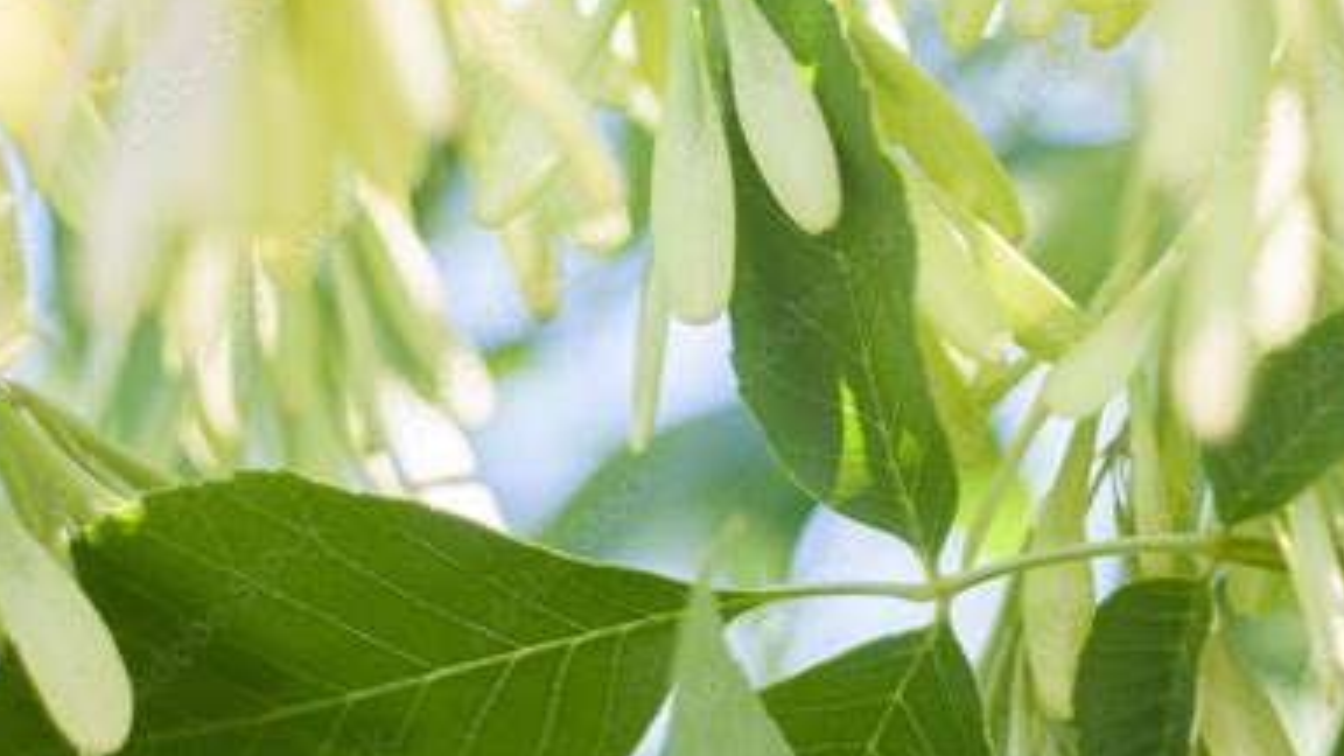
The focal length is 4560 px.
Compute the depth of the ash tree leaf at pixel (838, 299) in camera coordinates. Roughly is fine.
Answer: 48 cm
Need the farther of the leaf stem at pixel (1006, 568) and the spot at pixel (229, 54) from the camera.
Answer: The leaf stem at pixel (1006, 568)
What's the range from the camera to the green leaf at pixel (341, 684)? Roughly is fine.
Answer: 49 cm
